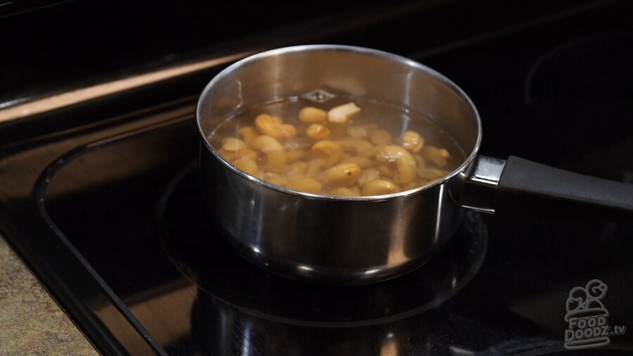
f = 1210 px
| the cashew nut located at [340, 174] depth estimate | 0.685m. |
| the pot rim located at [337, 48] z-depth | 0.750m. |
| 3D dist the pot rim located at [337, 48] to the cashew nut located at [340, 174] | 0.101m. |
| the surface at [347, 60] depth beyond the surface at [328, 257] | 0.118m. |
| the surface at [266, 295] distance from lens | 0.660m. |
